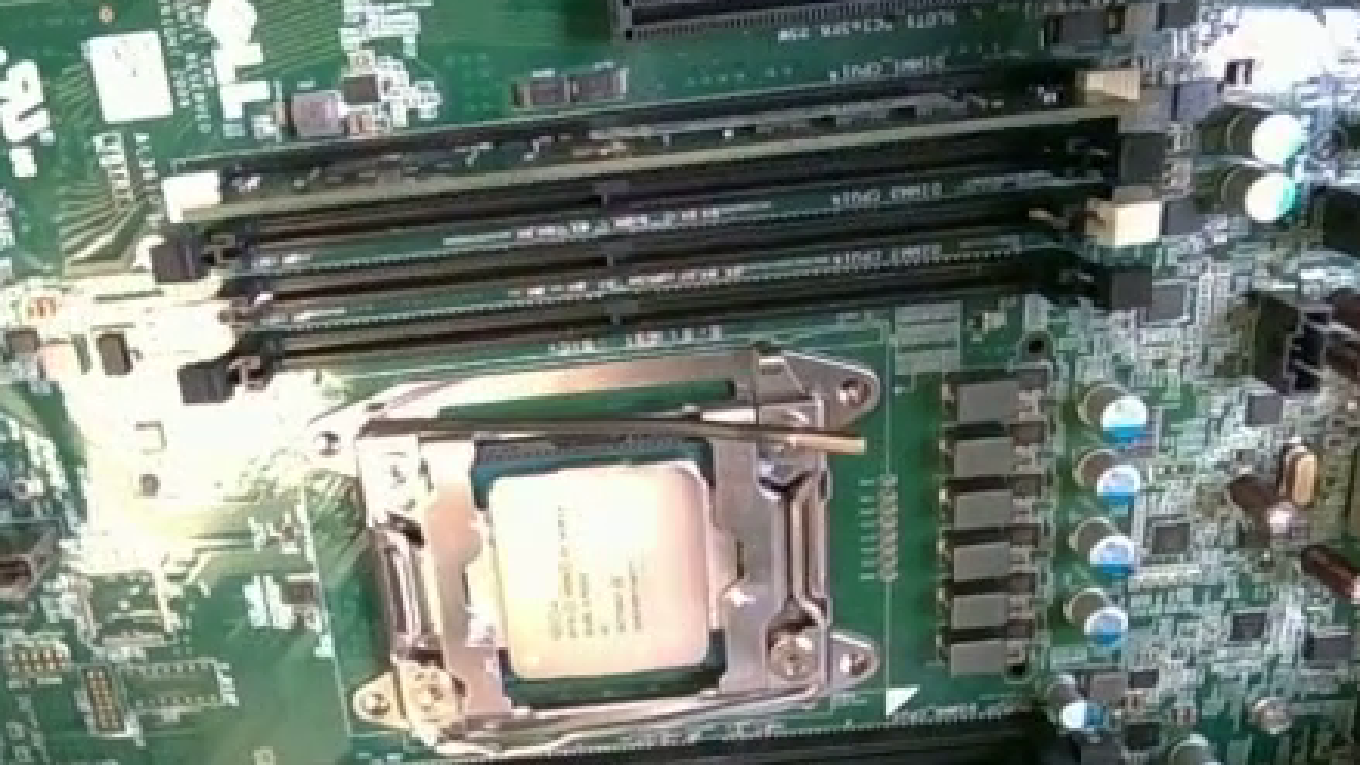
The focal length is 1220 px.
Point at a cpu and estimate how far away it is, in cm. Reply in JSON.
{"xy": [593, 580], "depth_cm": 22.6}
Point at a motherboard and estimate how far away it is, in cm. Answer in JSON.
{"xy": [137, 109], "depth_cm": 20.2}
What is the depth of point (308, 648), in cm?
24.2
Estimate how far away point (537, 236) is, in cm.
20.8
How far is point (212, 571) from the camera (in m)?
0.24
